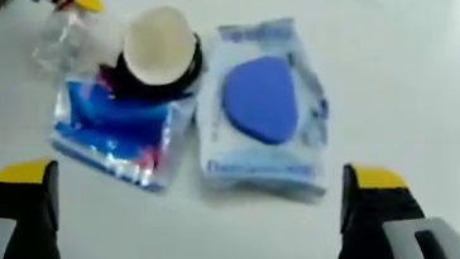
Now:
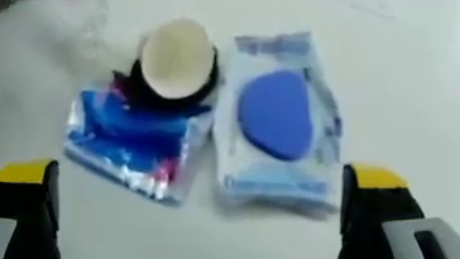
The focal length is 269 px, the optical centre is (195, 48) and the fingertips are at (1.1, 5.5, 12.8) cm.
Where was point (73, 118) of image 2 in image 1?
[60, 108]
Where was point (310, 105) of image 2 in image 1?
[295, 89]
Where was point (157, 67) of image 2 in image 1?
[139, 54]
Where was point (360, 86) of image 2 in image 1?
[347, 70]
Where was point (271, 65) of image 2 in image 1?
[254, 51]
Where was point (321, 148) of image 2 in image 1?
[307, 131]
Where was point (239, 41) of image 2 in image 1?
[222, 29]
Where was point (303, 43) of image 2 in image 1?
[287, 29]
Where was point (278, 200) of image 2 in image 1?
[263, 183]
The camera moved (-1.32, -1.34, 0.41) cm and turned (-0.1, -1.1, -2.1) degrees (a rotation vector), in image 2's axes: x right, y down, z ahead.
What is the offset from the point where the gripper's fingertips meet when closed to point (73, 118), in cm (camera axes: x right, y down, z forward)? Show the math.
Same point in image 1: (60, 108)
Lens distortion: noticeable, but triangulation still works here
Corrected for the turn = (60, 108) rotated by (0.1, 1.1, 2.1) degrees = (64, 102)
Parallax in y = 102 - 118 = -16 px
Pixels from centre = 102 - 48 = 54 px
Depth = (focal length * move down - pixels from centre * move ahead) / parallax = (269 * (-1.34) - 54 * 0.41) / (-16) = (-360.46 - 22.14) / (-16) = -382.6 / (-16) = 23.9 cm
Right of the camera: about -12.0 cm
Down from the camera: about 6.9 cm
Offset = (right, down, depth) - fingertips = (-12.0, 6.9, 23.9) - (1.1, 5.5, 12.8) = (-13.1, 1.4, 11.1) cm
Between the fingers? no
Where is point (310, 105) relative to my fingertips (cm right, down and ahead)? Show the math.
Same point in image 1: (295, 89)
Lens distortion: too large to triangulate
Estimated depth: about 25.9 cm
Right of the camera: about 12.0 cm
Down from the camera: about 6.0 cm
Offset = (right, down, depth) - fingertips = (12.0, 6.0, 25.9) - (1.1, 5.5, 12.8) = (10.9, 0.5, 13.1) cm
Between the fingers? no
